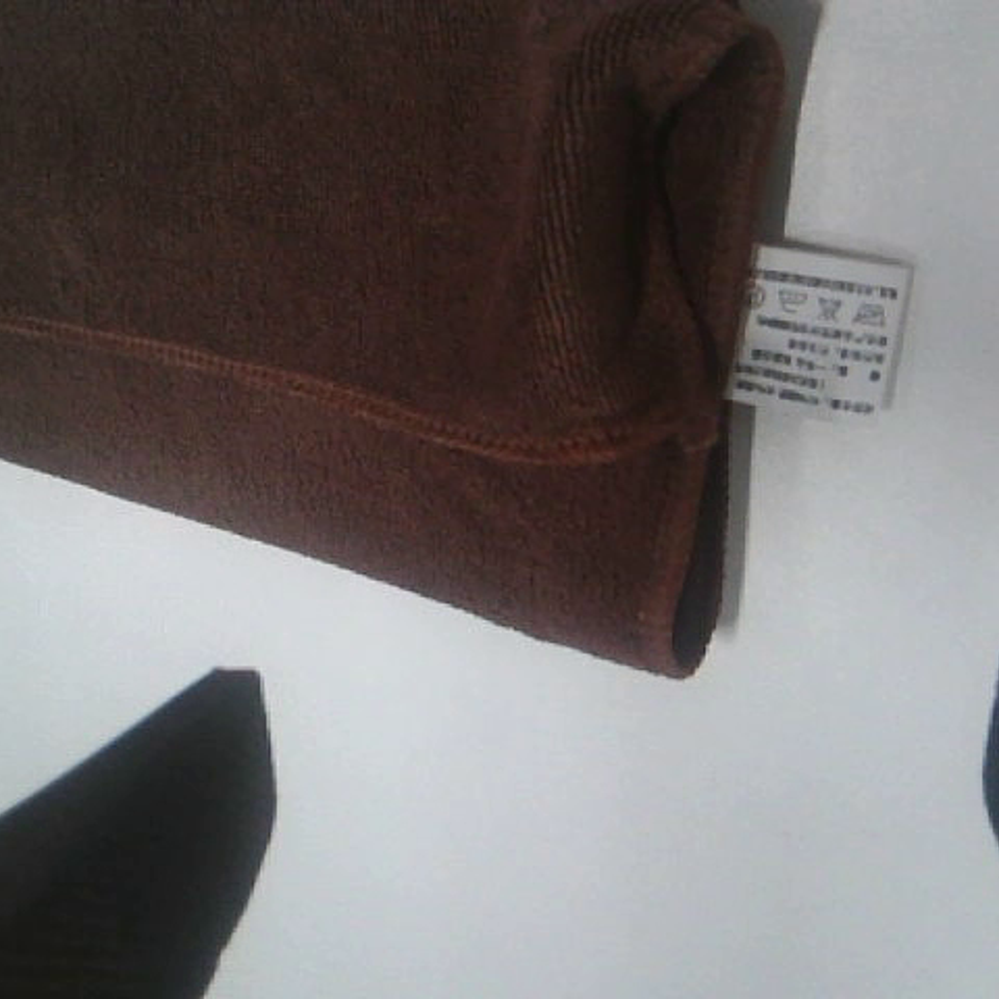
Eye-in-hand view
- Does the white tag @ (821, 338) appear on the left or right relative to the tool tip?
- Right
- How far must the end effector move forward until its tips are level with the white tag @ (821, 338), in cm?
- 6.1 cm
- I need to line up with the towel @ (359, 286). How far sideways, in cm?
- Left: 4.5 cm
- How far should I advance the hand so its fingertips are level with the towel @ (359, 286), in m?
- 0.086 m
